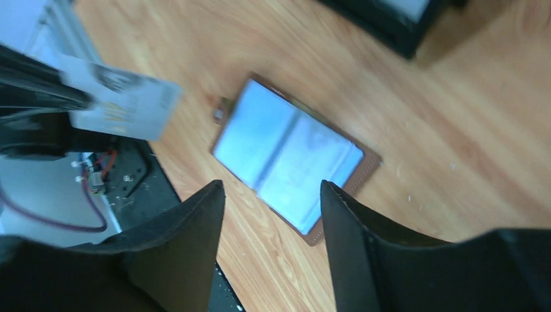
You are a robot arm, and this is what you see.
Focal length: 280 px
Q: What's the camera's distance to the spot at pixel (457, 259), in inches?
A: 1.7 in
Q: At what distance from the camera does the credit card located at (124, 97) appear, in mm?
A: 159 mm
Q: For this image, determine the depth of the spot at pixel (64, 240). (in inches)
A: 18.7 in
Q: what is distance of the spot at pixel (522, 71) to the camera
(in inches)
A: 7.6 in
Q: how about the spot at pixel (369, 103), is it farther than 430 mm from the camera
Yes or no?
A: no
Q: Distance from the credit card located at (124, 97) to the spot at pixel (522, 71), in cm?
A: 26.3 cm
